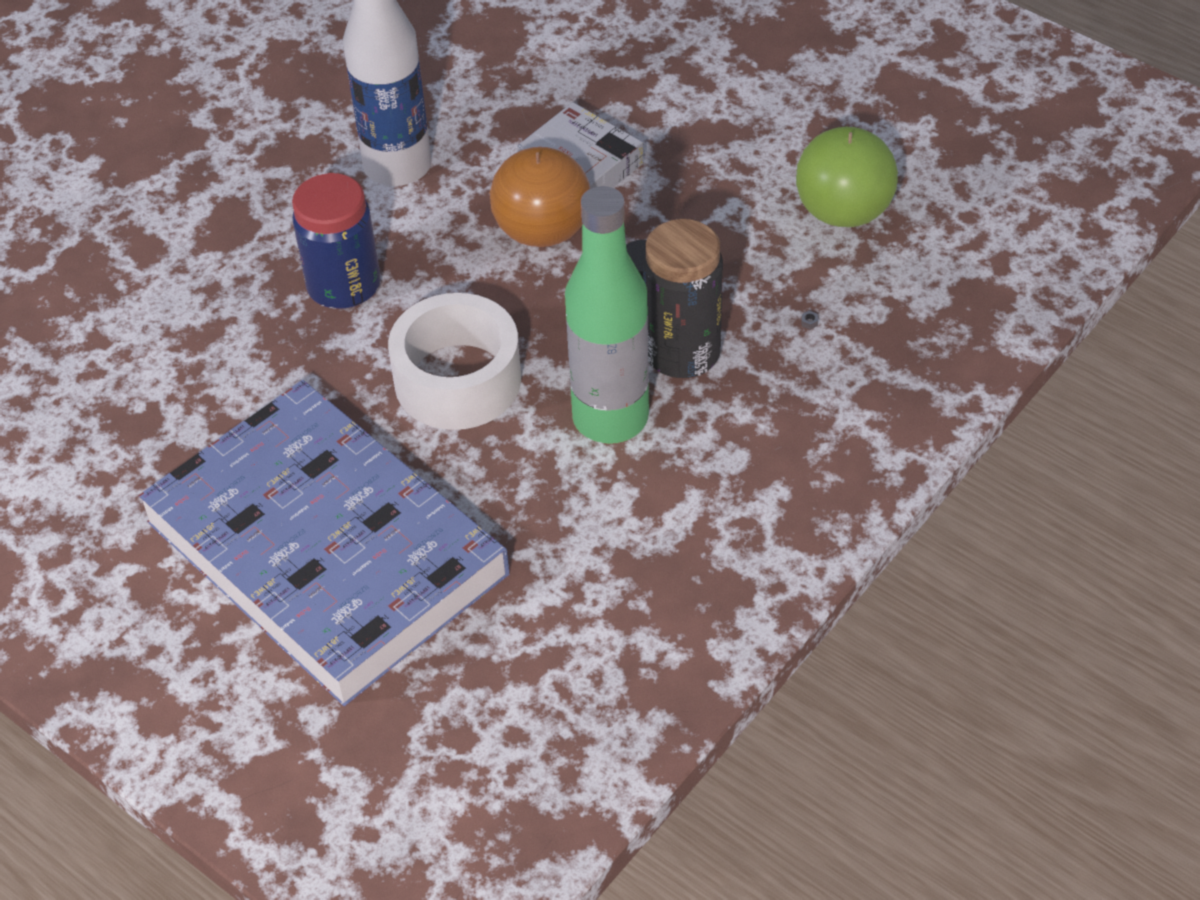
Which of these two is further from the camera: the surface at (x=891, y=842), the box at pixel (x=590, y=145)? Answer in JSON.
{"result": "surface at (x=891, y=842)"}
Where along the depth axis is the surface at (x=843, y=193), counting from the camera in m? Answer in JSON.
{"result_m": 1.68}
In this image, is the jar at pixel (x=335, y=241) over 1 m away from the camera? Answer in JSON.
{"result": true}
